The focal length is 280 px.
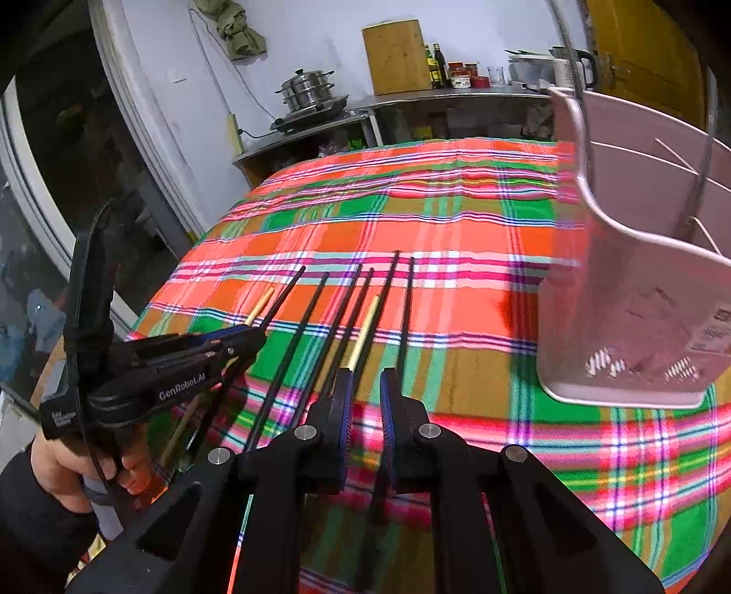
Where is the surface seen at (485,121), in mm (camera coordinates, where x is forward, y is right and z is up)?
(1107, 627, 943)

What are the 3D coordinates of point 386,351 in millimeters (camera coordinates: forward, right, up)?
(179, 15, -28)

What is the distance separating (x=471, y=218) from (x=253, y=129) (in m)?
1.543

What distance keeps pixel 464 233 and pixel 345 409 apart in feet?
0.642

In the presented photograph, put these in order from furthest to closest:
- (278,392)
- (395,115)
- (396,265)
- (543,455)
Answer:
(395,115)
(396,265)
(278,392)
(543,455)

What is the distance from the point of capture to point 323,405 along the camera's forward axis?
0.097 m

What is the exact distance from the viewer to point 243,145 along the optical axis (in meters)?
1.189

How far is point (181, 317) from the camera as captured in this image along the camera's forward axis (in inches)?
10.88

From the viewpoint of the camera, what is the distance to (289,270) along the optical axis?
0.877 feet

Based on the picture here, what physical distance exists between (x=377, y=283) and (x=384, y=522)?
0.168m

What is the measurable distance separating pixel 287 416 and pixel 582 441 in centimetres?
17.6

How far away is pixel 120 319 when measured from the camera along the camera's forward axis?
78.8 centimetres

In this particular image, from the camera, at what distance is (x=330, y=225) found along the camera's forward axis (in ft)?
0.962

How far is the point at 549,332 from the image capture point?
0.132 m

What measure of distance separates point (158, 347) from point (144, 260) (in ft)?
10.083

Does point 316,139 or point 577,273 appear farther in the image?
point 316,139

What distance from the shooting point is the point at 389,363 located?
0.564 ft

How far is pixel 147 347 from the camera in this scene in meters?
0.157

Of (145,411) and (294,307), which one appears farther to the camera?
(294,307)

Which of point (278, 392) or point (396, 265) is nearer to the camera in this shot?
point (278, 392)

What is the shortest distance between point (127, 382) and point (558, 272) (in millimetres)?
230

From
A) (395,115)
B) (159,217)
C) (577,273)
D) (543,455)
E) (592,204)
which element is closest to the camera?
(592,204)

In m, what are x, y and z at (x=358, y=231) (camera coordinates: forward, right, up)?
(0.275, -0.004, 0.075)
